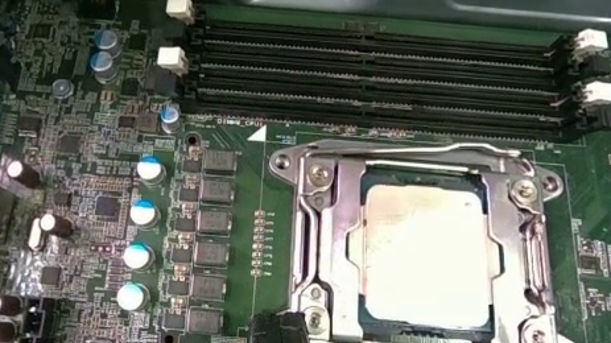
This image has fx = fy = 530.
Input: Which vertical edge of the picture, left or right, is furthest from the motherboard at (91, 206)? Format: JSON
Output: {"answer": "right"}
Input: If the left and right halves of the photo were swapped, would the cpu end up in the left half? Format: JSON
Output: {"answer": "yes"}
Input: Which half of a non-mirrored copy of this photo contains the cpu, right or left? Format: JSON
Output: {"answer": "right"}
